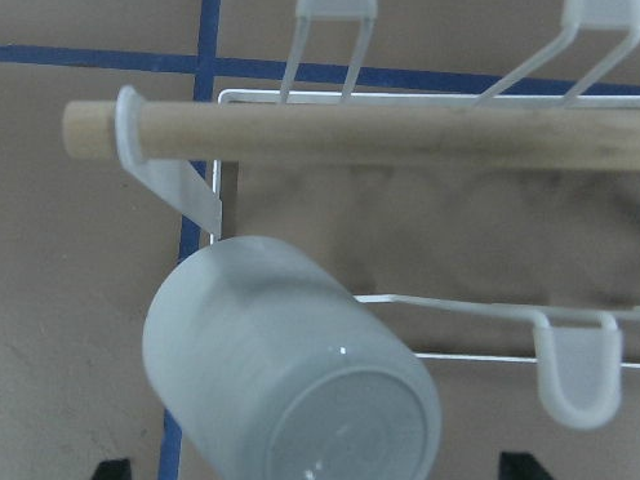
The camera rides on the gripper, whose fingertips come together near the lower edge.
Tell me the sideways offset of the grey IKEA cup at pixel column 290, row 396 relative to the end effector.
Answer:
Left: 0.6 centimeters
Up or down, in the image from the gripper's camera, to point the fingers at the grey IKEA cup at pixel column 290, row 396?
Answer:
Up
